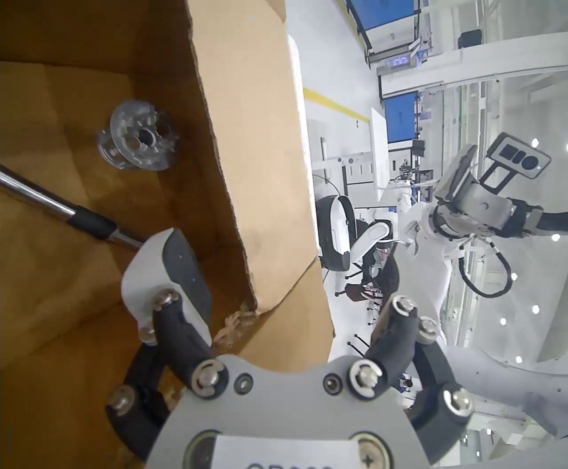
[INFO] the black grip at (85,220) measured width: 2.0 cm
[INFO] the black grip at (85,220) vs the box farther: the black grip
